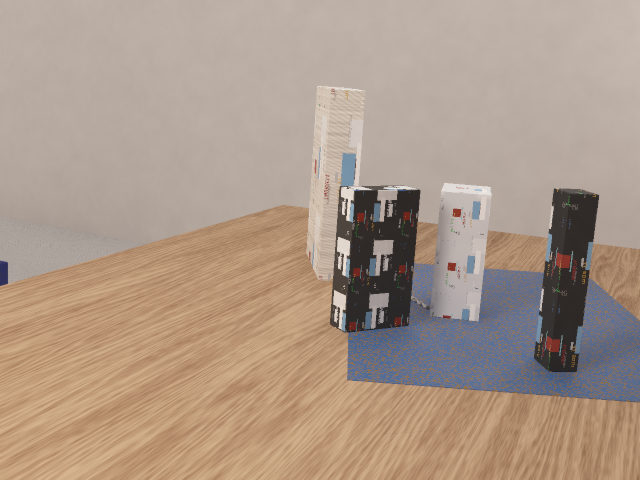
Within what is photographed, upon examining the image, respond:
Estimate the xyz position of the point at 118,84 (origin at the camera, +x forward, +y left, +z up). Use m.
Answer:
(5.508, 1.299, 1.002)

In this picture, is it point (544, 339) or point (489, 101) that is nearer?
point (544, 339)

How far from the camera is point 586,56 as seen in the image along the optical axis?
413.3cm

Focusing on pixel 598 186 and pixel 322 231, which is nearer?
pixel 322 231

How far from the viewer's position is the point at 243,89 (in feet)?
16.635

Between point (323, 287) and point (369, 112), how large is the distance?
3529mm

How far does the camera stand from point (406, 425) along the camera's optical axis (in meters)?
0.785

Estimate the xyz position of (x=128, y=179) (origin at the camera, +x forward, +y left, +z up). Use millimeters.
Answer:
(5576, 1250, 395)

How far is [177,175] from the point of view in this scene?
5.385 m

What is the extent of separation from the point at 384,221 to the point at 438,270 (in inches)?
5.34

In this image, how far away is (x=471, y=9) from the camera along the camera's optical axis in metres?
4.365

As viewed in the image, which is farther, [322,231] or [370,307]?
[322,231]

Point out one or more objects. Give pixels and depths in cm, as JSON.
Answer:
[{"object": "box", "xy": [332, 169], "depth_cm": 128.1}]

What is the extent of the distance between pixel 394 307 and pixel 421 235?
698 millimetres

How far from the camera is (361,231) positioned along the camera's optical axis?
1035mm

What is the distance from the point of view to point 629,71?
4051 mm

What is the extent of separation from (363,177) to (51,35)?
2466 millimetres

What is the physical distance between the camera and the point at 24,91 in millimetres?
5904
